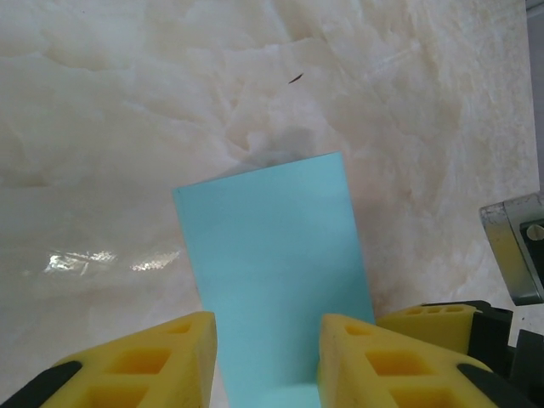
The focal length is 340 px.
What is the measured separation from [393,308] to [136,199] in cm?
18.6

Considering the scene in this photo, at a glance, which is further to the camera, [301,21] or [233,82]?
[301,21]

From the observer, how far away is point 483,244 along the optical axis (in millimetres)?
340

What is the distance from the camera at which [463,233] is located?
312 mm

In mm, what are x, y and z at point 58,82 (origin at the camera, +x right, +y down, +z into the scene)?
(-72, -43, 114)

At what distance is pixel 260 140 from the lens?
16.8cm

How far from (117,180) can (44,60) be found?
0.046 meters

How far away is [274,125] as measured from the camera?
17.4cm

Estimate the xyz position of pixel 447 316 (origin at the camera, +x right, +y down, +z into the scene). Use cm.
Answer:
(9.6, 5.8, 17.6)

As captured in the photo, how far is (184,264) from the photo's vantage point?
0.138 metres

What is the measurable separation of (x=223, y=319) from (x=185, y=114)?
88mm

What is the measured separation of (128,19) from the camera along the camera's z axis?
5.14 inches

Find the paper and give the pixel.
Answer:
(276,255)

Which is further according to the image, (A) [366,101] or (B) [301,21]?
(A) [366,101]

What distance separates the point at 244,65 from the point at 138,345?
137 mm

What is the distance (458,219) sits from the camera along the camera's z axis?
12.10 inches

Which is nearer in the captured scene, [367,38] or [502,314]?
[502,314]

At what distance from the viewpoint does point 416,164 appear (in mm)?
265
